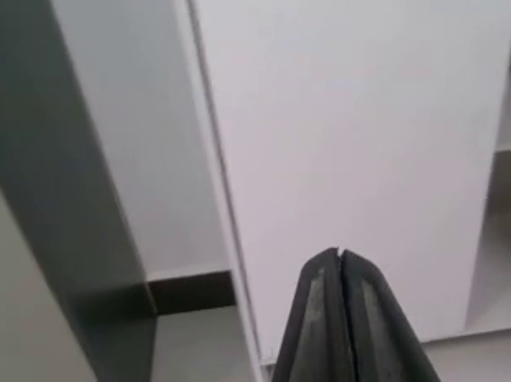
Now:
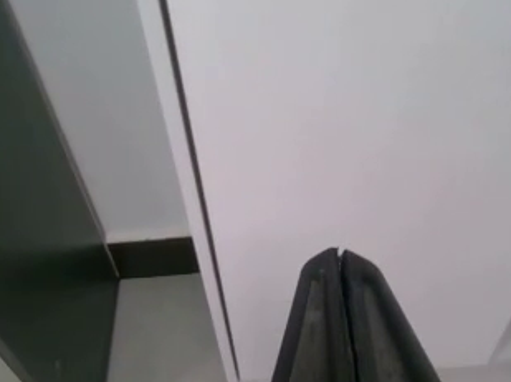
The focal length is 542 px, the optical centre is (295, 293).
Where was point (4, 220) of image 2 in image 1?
[77, 239]
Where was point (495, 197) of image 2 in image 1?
[432, 173]
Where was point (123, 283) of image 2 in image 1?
[159, 319]
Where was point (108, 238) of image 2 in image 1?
[148, 277]
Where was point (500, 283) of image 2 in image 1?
[454, 250]
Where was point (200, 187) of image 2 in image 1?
[223, 179]
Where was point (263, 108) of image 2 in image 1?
[262, 115]
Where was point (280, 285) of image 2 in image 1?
[285, 259]
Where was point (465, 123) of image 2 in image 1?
[397, 116]
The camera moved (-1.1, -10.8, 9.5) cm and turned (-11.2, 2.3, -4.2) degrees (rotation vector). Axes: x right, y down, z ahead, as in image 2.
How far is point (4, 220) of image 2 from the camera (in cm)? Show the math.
In image 1: (77, 239)
Lens distortion: small
Without the rotation = (77, 239) rotated by (11.2, -2.3, 4.2) degrees = (50, 109)
Shift in y = 109 - 220 = -111 px
Pixels from centre = 109 - 293 = -184 px
Depth = (focal length * move down - pixels from centre * move ahead) / shift = (542 * (-10.8) - (-184) * 9.5) / (-111) = (-5853.6 - (-1748)) / (-111) = -4105.6 / (-111) = 37.0 cm
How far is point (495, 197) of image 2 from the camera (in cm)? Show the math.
In image 1: (432, 173)
Lens distortion: small
Without the rotation = (432, 173) rotated by (11.2, -2.3, 4.2) degrees = (430, 68)
Shift in y = 68 - 197 = -129 px
Pixels from centre = 68 - 293 = -225 px
Depth = (focal length * move down - pixels from centre * move ahead) / shift = (542 * (-10.8) - (-225) * 9.5) / (-129) = (-5853.6 - (-2137.5)) / (-129) = -3716.1 / (-129) = 28.8 cm
